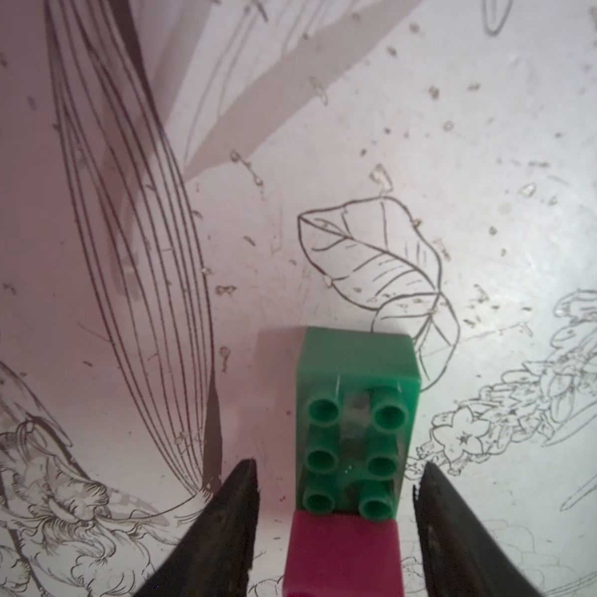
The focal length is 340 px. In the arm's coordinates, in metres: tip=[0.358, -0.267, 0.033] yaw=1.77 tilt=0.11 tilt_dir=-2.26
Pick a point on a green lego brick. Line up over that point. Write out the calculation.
Green lego brick: pixel (358, 414)
Going straight down, the gripper lands at: (344, 424)
Error right in the picture ≈ 0.005 m
Error up in the picture ≈ 0.023 m
Picture right, in the arm's axes = (cos(yaw), sin(yaw)) = (cos(1.77), sin(1.77)) = (-0.198, 0.980)
Picture up, in the arm's axes = (-sin(yaw), cos(yaw)) = (-0.980, -0.198)
Move = error right * picture right + error up * picture up = 0.005 * (-0.198, 0.980) + 0.023 * (-0.980, -0.198) = (-0.024, 0.000) m
New position = tip + move = (0.358, -0.267) + (-0.024, 0.000) = (0.334, -0.267) m
Distance to move = sqrt((-0.024)^2 + 0.000^2) = 0.024 m
Lined up already (within 0.02 m)? 0.024 >= 0.02, so no
